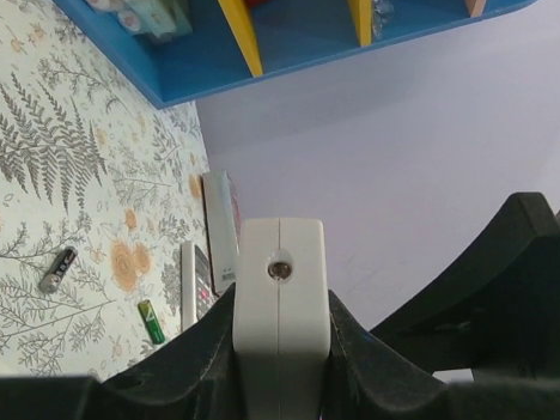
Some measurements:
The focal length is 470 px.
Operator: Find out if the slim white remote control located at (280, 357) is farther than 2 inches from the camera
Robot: yes
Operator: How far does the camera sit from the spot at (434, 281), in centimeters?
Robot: About 18.0 centimeters.
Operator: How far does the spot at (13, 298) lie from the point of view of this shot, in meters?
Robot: Somewhere near 0.272 meters.
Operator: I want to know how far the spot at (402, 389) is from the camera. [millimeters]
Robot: 70 millimeters or so.
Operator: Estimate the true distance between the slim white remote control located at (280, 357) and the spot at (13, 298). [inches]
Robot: That's roughly 9.2 inches.
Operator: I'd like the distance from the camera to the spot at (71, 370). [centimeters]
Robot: About 30.4 centimeters.
